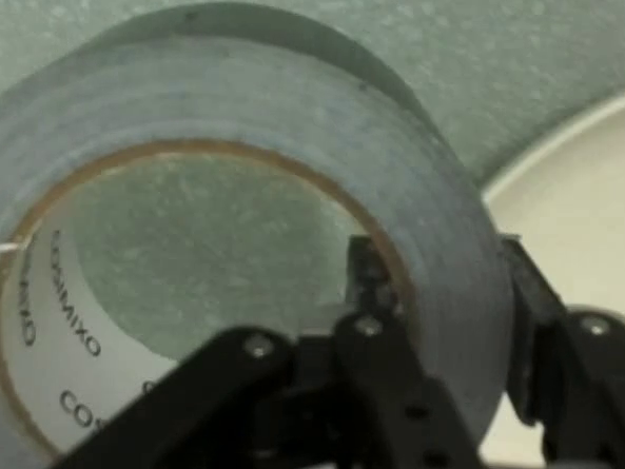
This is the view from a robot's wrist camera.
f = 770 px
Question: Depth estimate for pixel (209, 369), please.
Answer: Pixel (209, 369) sits about 0.115 meters away.

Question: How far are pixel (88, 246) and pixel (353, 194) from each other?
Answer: I get 0.175 meters.

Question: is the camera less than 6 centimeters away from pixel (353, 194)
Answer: No

